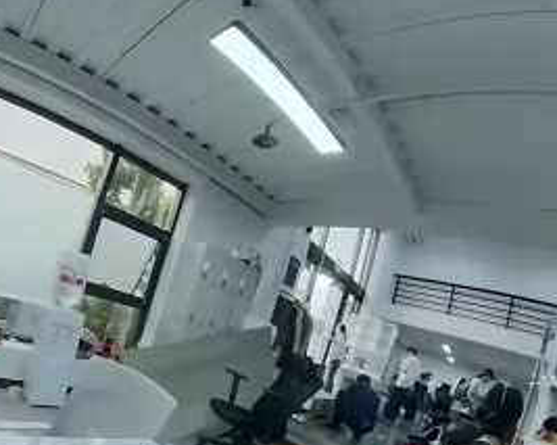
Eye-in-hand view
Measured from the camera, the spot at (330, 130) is 2.36 meters away.
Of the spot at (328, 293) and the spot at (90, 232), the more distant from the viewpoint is the spot at (328, 293).
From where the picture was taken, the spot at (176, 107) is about 3.06 meters away.
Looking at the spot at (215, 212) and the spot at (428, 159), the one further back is the spot at (215, 212).
